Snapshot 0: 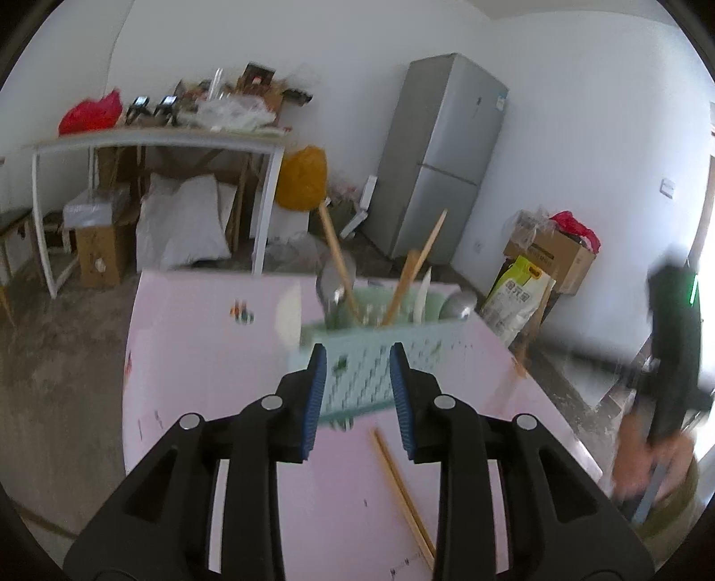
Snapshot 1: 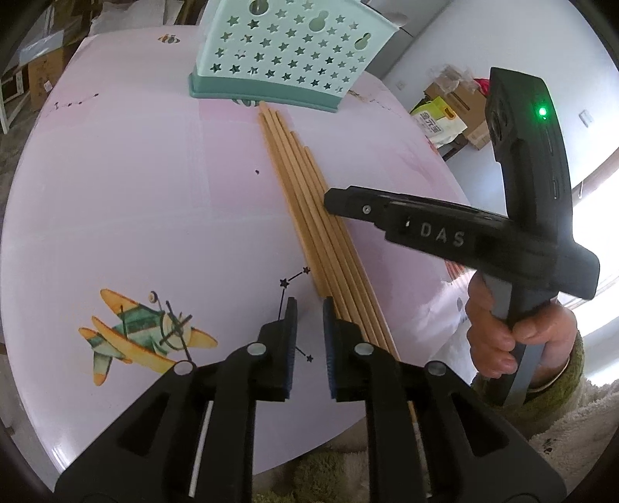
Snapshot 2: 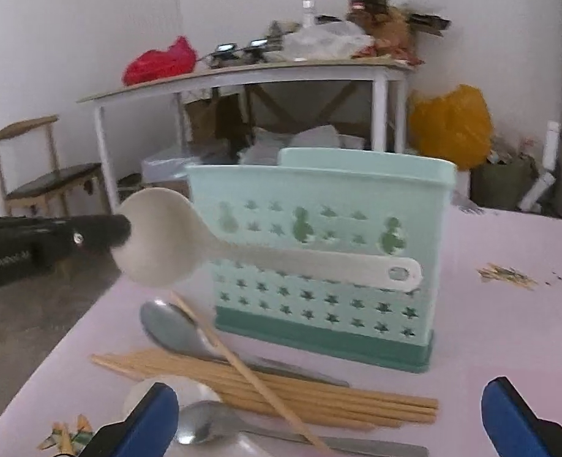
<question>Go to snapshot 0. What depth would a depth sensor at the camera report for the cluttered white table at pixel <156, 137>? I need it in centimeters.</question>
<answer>58.4 centimeters</answer>
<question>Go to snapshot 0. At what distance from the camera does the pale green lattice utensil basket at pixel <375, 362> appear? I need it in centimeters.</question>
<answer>24.9 centimeters</answer>
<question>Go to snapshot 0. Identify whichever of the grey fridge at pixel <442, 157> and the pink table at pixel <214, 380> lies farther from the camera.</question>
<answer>the grey fridge</answer>
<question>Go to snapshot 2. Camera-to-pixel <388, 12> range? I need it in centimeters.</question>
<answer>168.9 centimeters</answer>
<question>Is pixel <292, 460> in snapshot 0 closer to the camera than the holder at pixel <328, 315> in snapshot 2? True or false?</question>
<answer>true</answer>
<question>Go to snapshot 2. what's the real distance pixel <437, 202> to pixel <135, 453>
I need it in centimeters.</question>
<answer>18.9 centimeters</answer>
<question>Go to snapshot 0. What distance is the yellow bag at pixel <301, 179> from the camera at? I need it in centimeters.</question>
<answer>154.6 centimeters</answer>
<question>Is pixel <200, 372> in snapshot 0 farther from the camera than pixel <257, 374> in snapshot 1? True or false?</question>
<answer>true</answer>
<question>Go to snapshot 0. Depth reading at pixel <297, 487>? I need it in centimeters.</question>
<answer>20.3 centimeters</answer>
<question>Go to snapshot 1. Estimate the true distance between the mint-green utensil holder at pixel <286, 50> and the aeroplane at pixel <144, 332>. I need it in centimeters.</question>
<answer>24.3 centimeters</answer>
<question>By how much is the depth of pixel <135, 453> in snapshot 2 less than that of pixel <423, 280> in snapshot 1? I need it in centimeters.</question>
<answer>12.3 centimeters</answer>
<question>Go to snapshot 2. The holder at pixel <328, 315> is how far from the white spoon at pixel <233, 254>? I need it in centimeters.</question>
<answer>10.5 centimeters</answer>
